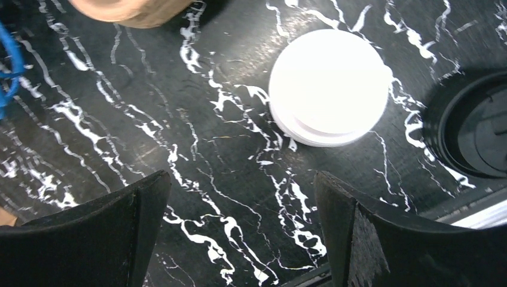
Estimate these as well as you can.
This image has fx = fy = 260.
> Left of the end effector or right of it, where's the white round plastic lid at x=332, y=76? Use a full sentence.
The white round plastic lid at x=332, y=76 lies to the gripper's right.
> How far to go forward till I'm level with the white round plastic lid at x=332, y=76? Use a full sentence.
Moving straight along its axis, the tool tip reaches the level of the white round plastic lid at x=332, y=76 after 73 mm.
